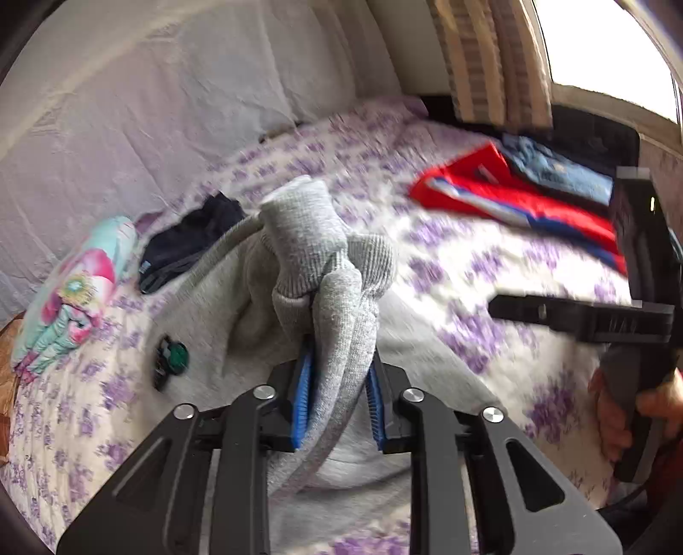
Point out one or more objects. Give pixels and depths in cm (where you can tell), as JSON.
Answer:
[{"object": "ribbed cuffs", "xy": [311, 238], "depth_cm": 11.1}, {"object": "curtain", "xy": [490, 59]}, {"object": "grey sweatpants", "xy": [205, 324], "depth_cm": 14.9}]

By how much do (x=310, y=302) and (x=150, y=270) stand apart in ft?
1.45

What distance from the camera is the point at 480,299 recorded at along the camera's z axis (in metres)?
0.23

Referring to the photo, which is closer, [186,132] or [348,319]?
[348,319]

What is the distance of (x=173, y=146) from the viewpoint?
571mm

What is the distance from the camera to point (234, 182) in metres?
0.61

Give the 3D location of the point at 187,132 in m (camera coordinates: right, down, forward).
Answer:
(-0.429, -0.415, 0.567)

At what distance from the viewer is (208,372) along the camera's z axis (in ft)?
0.43

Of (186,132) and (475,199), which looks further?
(186,132)

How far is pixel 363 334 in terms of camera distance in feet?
0.33

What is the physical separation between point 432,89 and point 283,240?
93.6 cm

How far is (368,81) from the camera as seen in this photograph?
0.71m

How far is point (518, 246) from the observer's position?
264mm

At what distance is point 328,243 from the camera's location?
0.369 feet

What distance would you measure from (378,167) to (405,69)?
20.43 inches

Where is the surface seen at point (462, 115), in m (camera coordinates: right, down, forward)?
(0.339, -0.451, 0.557)

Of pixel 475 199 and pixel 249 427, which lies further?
pixel 475 199

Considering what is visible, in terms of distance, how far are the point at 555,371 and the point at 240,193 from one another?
26.76 inches
